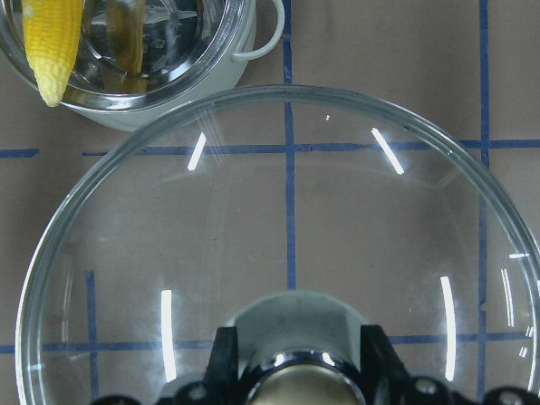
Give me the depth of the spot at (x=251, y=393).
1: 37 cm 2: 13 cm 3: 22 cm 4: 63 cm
2: 13 cm
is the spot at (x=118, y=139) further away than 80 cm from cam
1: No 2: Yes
1: No
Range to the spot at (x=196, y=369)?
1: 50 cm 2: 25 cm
1: 50 cm
